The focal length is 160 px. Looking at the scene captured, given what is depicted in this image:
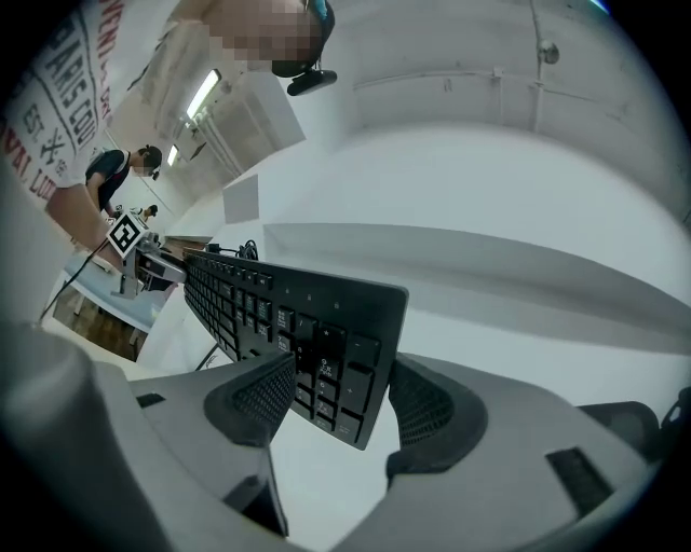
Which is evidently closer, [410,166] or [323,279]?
[323,279]

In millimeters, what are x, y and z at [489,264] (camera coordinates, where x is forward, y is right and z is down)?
(347, 382, -21)

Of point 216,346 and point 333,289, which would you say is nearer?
point 333,289

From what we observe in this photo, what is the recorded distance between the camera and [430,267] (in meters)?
0.454

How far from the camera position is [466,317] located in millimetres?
359

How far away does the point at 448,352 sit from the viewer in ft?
1.081

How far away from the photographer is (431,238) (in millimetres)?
371

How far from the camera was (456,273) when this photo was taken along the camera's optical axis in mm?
425

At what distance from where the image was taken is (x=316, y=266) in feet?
2.078

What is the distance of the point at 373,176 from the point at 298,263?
1.507 ft

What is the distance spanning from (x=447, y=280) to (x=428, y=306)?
0.337ft

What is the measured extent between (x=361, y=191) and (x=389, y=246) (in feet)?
0.733

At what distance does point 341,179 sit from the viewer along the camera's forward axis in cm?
59.6

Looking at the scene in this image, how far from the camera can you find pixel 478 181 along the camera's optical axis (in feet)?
1.252

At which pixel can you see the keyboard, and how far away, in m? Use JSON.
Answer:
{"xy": [292, 329], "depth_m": 0.097}

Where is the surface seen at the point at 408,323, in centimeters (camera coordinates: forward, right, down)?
(40.3, 16.8, 13.6)

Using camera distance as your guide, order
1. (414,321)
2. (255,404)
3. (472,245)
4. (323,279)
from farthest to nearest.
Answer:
1. (414,321)
2. (472,245)
3. (323,279)
4. (255,404)

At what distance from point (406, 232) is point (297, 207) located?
0.417 m
